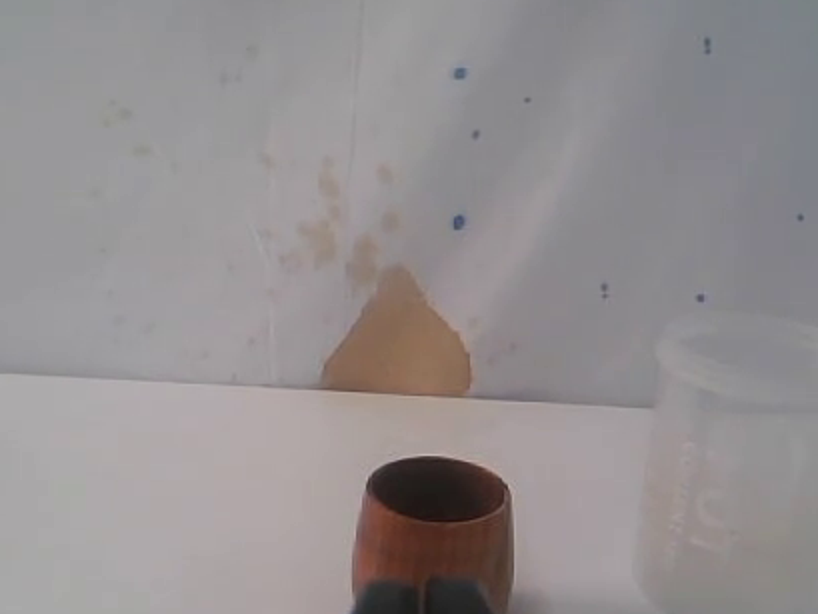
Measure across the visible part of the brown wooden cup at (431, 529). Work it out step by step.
Actual size: about 7.1 cm
Endpoints: (359, 519), (513, 541)
Size in pixels = sqrt((513 - 359)^2 + (541 - 519)^2) = 156 px
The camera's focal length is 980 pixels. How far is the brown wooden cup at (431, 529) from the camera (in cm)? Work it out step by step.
Depth = focal length * actual size / size in pixels = 980 * 7.1 / 156 = 44.6 cm
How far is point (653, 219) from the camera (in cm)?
71.4
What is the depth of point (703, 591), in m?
0.484
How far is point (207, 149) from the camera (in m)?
0.693
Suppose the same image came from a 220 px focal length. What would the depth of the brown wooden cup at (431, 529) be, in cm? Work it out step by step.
Depth = focal length * actual size / size in pixels = 220 * 7.1 / 156 = 10.0 cm
